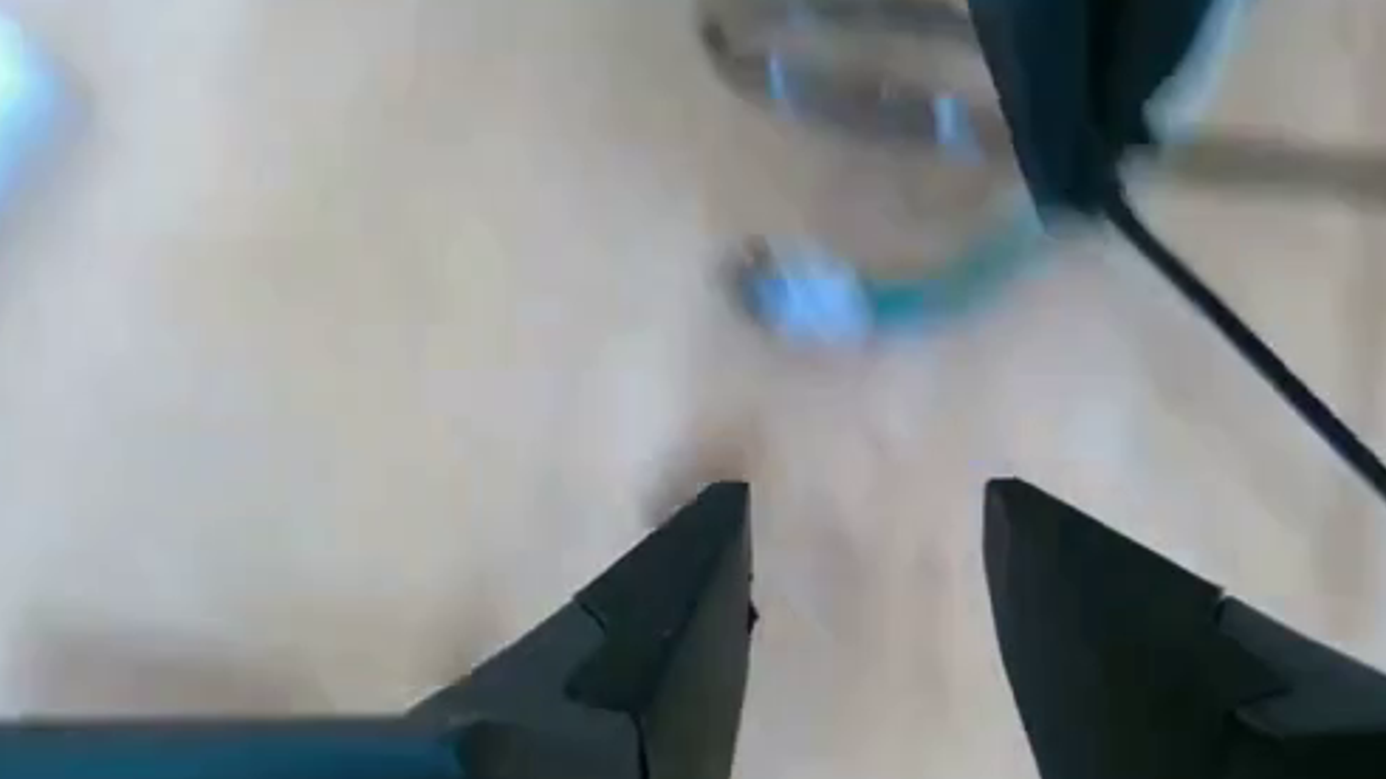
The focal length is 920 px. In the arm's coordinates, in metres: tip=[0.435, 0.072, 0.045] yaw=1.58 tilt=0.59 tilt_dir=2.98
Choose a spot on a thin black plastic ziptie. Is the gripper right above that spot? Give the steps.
Thin black plastic ziptie: pixel (1347, 447)
Going straight down, the gripper lands at: (808, 550)
Offset right in the image ~ 0.109 m
Offset up in the image ~ 0.020 m
Image right, in the arm's axes = (cos(yaw), sin(yaw)) = (cos(1.58), sin(1.58)) = (-0.009, 1.000)
Image up, in the arm's axes = (-sin(yaw), cos(yaw)) = (-1.000, -0.009)
Move = offset right * image right + offset up * image up = 0.109 * (-0.009, 1.000) + 0.020 * (-1.000, -0.009) = (-0.021, 0.109) m
Goal = tip + move = (0.435, 0.072) + (-0.021, 0.109) = (0.414, 0.181) m
Length of the move = sqrt((-0.021)**2 + 0.109**2) = 0.111 m
Lined up (within 0.02 m)? 0.111 >= 0.02, so no
